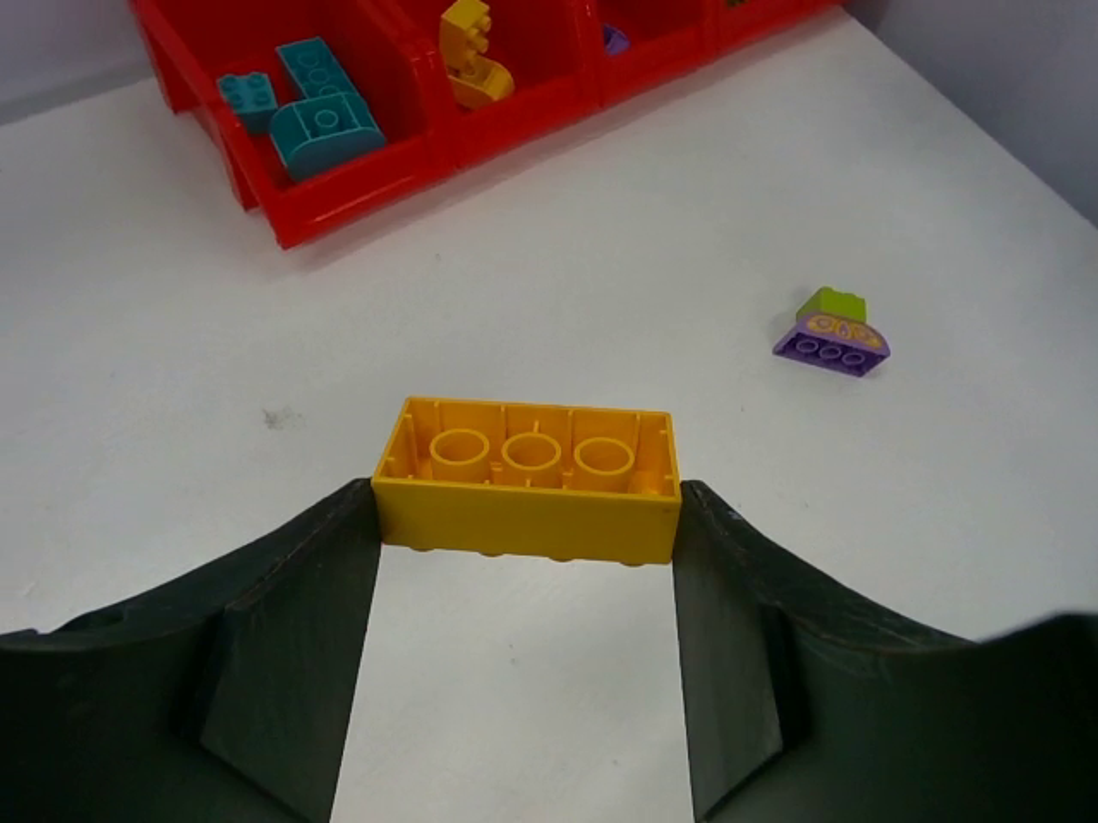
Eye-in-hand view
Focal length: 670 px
1. As the camera sees it, on which side, right or left, is the yellow lego at pixel (477, 475) free to be touched without a sideways swipe also catching the purple brick at pixel (826, 342)?
left
2. Suppose a laser rangefinder on the camera measures both. Which reflection returns later, the purple brick at pixel (826, 342) or the yellow lego at pixel (477, 475)?
the purple brick
3. Supposing the image were spun a quarter turn twice, would the yellow lego at pixel (477, 475) lie to the right or left of the purple brick at pixel (826, 342)?
right
4. If a flash went off at the camera, which object would its light reach last, the purple brick at pixel (826, 342) or the yellow lego at pixel (477, 475)?
the purple brick
